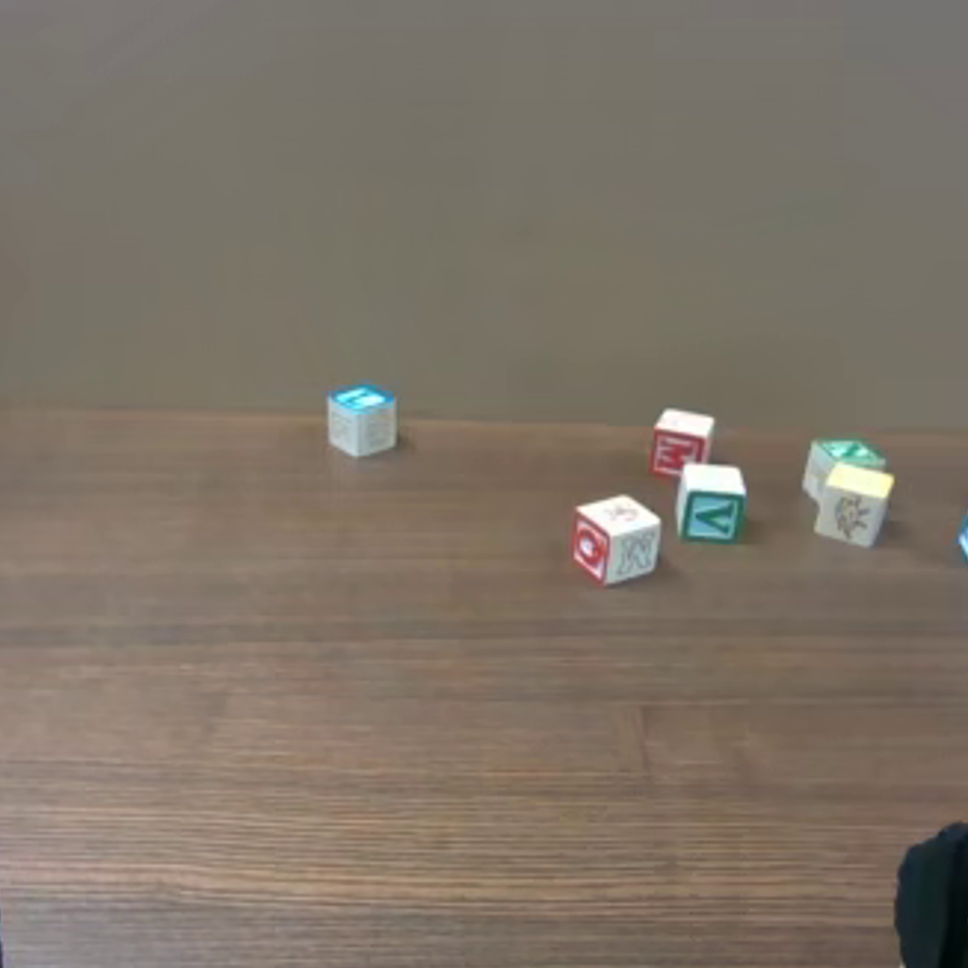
Checking alignment with the white cube at pixel (620, 528): does the arm go left or right?
right

Along the gripper's forward direction, how far do the fingertips have left to the white cube at pixel (620, 528)? Roughly is fine.
about 335 millimetres

